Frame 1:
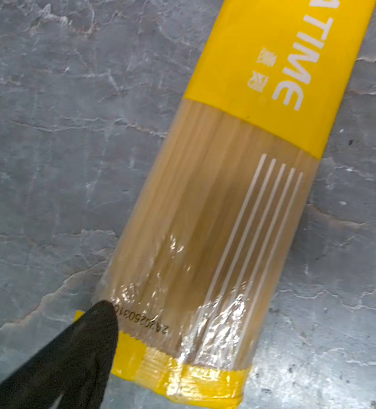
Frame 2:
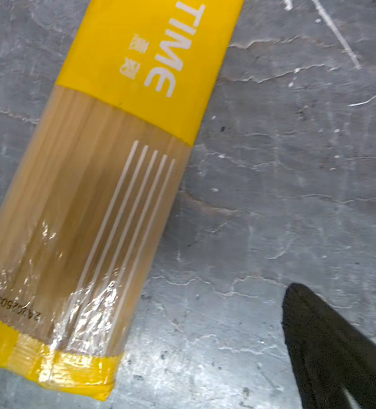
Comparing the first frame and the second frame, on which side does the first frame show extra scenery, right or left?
left
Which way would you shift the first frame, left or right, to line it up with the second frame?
left
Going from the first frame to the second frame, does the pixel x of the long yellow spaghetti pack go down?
yes
